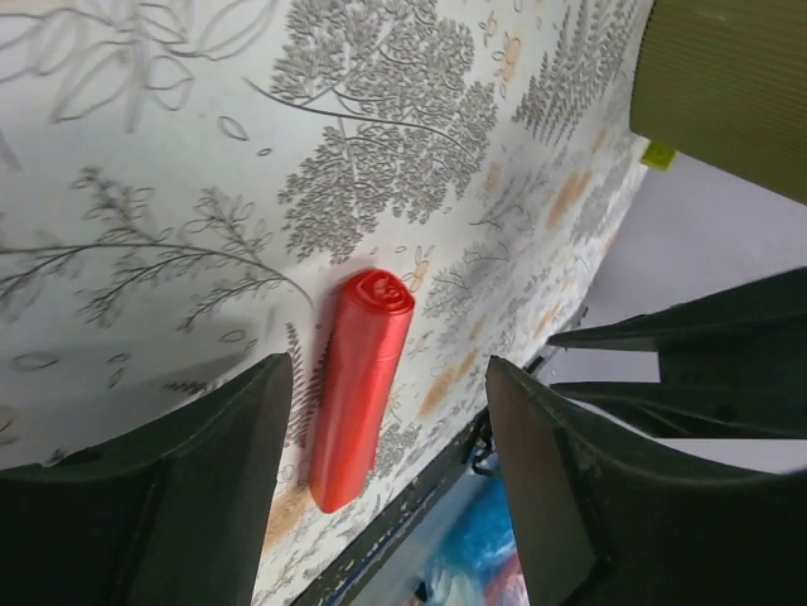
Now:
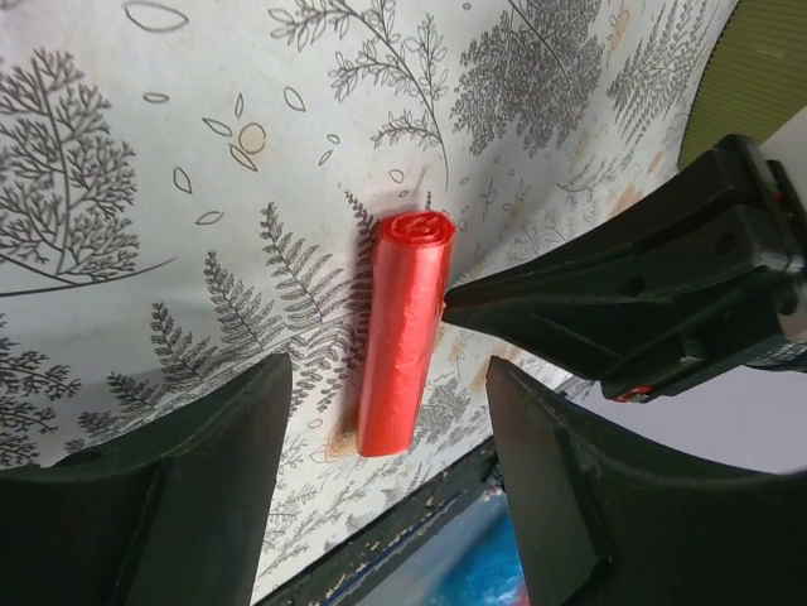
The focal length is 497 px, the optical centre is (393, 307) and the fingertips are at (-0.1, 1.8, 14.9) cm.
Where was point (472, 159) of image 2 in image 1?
[338, 268]
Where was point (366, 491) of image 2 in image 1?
[317, 547]
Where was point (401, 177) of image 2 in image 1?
[241, 333]
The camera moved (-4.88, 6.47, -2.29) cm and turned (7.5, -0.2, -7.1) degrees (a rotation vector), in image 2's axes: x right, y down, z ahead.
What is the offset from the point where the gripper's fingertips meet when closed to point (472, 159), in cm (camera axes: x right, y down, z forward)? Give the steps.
In image 1: (338, 268)
Lens distortion: small
Corrected for the turn = (338, 268) rotated by (-7.5, 0.2, 7.1) degrees = (341, 327)
Disparity in y = 327 − 159 = 168 px
Pixels from centre = 327 − 307 = 20 px
Depth = (focal length × move down − pixels from centre × move ahead) / disparity = (497 × 6.47 − 20 × (-2.29)) / 168 = (3215.59 − (-45.8)) / 168 = 3261.39 / 168 = 19.4 cm
Right of the camera = (x − centre x) × depth / focal length = (472 − 393) × 19.4 / 497 = 3.1 cm
Down from the camera = (y − centre y) × depth / focal length = (159 − 307) × 19.4 / 497 = -5.8 cm
Offset = (right, down, depth) − fingertips = (3.1, -5.8, 19.4) − (-0.1, 1.8, 14.9) = (3.2, -7.6, 4.5) cm
Between the fingers? no
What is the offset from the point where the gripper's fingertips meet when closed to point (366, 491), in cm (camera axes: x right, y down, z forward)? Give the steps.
In image 1: (317, 547)
Lens distortion: small
Corrected for the turn = (317, 547) rotated by (-7.5, 0.2, 7.1) degrees = (278, 620)
Disparity in y = 620 − 491 = 129 px
Pixels from centre = 620 − 307 = 313 px
Depth = (focal length × move down − pixels from centre × move ahead) / disparity = (497 × 6.47 − 313 × (-2.29)) / 129 = (3215.59 − (-716.77)) / 129 = 3932.36 / 129 = 30.5 cm
Right of the camera = (x − centre x) × depth / focal length = (366 − 393) × 30.5 / 497 = -1.7 cm
Down from the camera = (y − centre y) × depth / focal length = (491 − 307) × 30.5 / 497 = 11.3 cm
Offset = (right, down, depth) − fingertips = (-1.7, 11.3, 30.5) − (-0.1, 1.8, 14.9) = (-1.6, 9.5, 15.6) cm
Between the fingers? no
